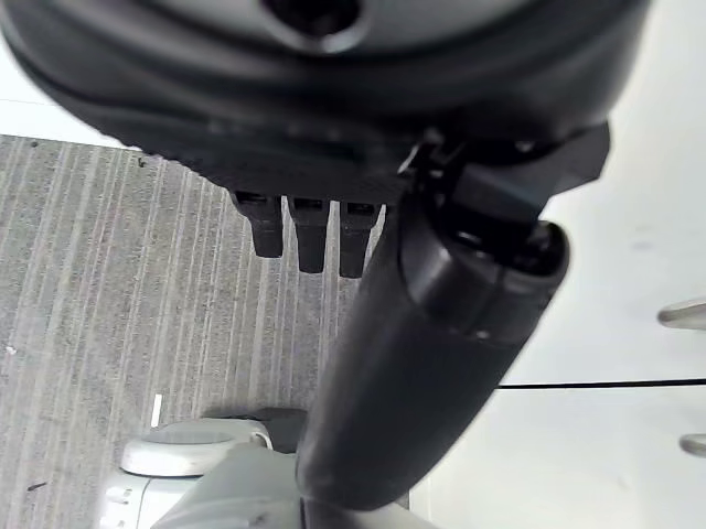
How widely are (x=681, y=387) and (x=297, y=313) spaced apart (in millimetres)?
551

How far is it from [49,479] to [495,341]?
777 mm

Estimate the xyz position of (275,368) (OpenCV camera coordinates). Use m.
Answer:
(-0.169, 0.167, 0.605)

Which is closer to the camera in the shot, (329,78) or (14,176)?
(329,78)

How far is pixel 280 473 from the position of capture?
157mm

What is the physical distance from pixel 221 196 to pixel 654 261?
0.668m

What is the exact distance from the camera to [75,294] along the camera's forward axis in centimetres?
57.7

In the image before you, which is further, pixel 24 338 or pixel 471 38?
pixel 24 338

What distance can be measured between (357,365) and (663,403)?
19.5 cm

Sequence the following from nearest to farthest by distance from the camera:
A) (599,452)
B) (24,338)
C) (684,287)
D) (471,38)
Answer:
(471,38), (684,287), (599,452), (24,338)

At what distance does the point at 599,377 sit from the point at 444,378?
0.693 feet

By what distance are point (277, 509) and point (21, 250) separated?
2.468 ft

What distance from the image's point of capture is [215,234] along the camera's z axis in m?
0.636

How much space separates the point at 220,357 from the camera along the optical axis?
592mm

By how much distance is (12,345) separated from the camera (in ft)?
1.823

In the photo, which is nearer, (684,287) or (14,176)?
(684,287)

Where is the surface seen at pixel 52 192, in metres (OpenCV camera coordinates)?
(-0.577, -0.154, 0.606)

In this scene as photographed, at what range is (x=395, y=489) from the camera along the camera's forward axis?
0.080 meters

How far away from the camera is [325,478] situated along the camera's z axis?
8.1 centimetres

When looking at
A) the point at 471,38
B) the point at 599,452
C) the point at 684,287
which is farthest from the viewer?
the point at 599,452

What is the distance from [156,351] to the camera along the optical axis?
1.897 feet

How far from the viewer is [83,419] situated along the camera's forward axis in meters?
0.552

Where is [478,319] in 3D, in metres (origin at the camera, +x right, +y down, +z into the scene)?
(0.017, 0.007, 0.052)
